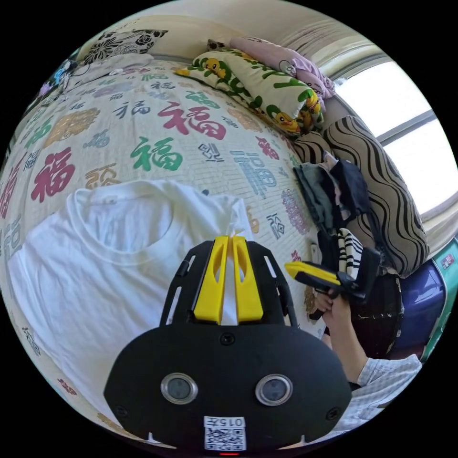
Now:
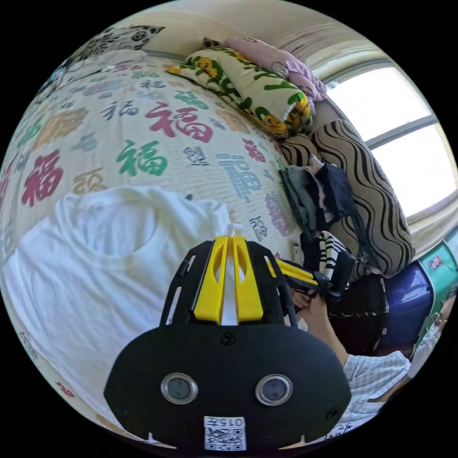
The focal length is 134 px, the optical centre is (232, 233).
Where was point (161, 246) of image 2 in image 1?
[176, 241]
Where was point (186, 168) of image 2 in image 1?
[201, 164]
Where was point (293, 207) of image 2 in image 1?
[309, 204]
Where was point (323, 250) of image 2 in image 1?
[342, 248]
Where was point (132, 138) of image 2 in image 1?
[146, 135]
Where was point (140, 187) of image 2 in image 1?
[155, 181]
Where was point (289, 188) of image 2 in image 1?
[304, 185]
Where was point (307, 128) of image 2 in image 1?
[319, 125]
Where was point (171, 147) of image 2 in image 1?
[185, 144]
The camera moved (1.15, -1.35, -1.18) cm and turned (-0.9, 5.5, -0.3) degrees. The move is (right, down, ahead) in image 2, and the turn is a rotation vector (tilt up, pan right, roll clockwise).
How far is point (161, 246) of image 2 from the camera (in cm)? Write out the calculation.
Same point in image 1: (176, 241)
Lens distortion: too large to triangulate
Depth by eye ≈ 22.7 cm
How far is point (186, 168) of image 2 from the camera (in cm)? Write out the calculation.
Same point in image 1: (201, 164)
Lens distortion: too large to triangulate
Depth by eye ≈ 30.3 cm
